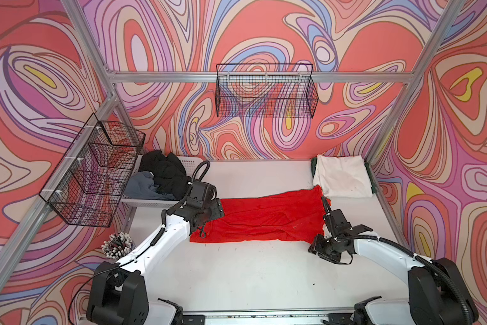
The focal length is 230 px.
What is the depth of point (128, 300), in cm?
41.0
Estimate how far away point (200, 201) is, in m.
0.660
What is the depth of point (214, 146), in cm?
122.4
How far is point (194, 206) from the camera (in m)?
0.664
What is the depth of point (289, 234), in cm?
93.2
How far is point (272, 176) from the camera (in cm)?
121.7
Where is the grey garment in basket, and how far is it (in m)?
(140, 186), 1.007 m
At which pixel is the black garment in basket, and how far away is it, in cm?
(171, 178), 100.5 cm
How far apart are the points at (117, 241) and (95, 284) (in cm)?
37.1
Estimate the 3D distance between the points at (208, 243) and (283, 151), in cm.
62.6
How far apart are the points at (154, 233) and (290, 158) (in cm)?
90.9
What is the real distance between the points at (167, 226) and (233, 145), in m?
0.747
